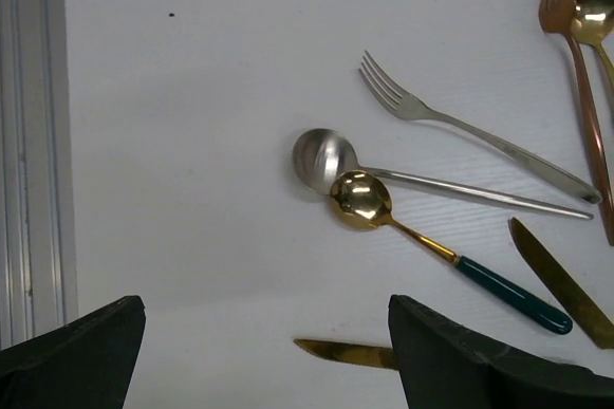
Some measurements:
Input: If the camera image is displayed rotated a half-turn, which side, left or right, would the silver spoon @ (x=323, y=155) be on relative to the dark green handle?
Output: right
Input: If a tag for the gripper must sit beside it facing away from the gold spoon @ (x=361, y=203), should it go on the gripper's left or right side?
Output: left
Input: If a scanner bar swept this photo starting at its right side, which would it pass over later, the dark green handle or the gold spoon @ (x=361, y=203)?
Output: the gold spoon
